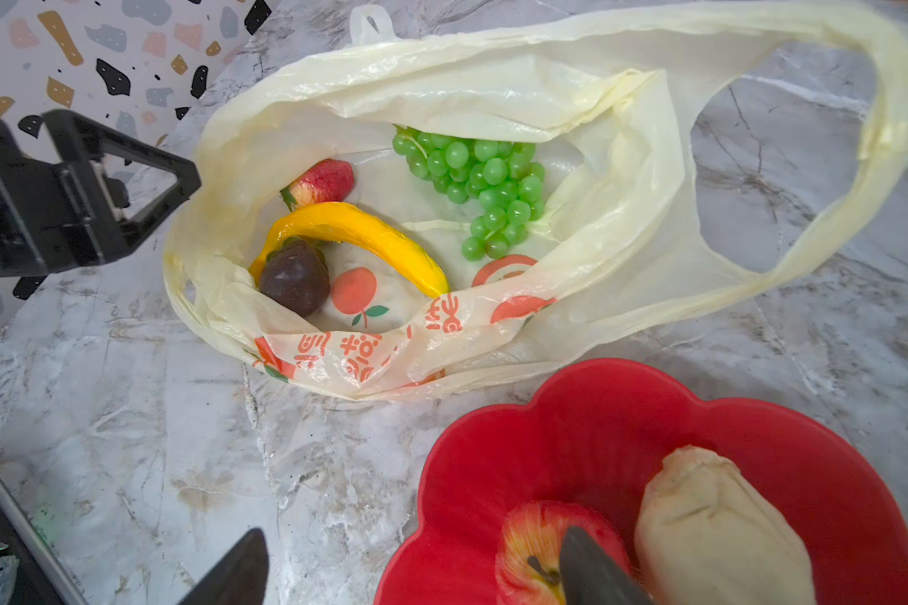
Q: Rebuilding this photo as paper cutout layers, should the yellow banana be placed in front of the red apple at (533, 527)? Format: JSON
A: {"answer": "no"}
Q: If the yellow banana slid into the red apple, which way would the red apple get knocked from the camera's view, right or left? Format: JSON
A: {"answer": "right"}
Q: If the red apple and the yellow banana were packed in a box in reverse order from how the photo shows them, which side would the yellow banana be on, right or left? Format: JSON
A: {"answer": "right"}
Q: Suppose the picture is shown in a mirror. Does the dark purple fruit at (293, 281) then appear on the right? Format: JSON
A: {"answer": "yes"}
Q: With the gripper at the image centre, which of its sides is more likely to bump the dark purple fruit at (293, 281), left or right? Format: JSON
A: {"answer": "left"}
Q: To stretch a string straight from the camera to one object, which needs the shorter string, the red apple or the dark purple fruit at (293, 281)? Format: JSON
A: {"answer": "the red apple"}
